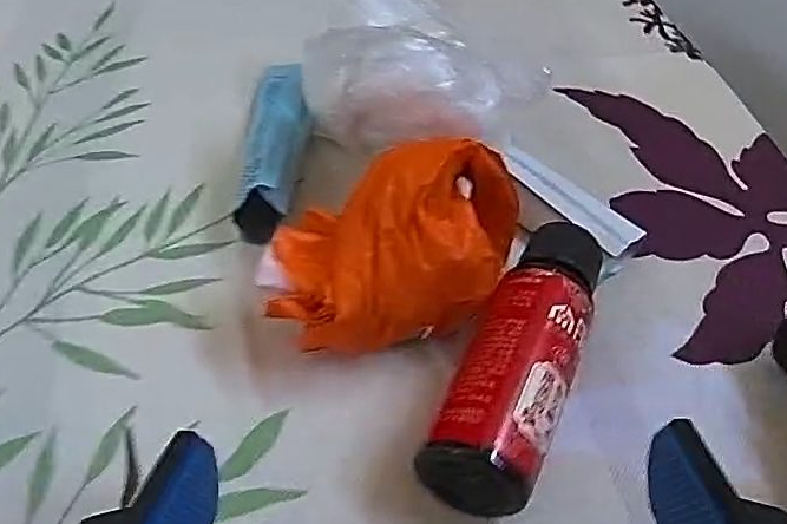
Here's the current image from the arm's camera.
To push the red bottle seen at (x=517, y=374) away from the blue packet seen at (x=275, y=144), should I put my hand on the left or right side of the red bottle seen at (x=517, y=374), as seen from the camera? left
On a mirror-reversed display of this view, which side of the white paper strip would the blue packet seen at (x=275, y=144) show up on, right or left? right
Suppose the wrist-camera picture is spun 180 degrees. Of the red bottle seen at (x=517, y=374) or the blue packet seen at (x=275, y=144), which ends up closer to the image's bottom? the blue packet
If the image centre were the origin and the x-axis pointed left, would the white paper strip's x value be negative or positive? negative
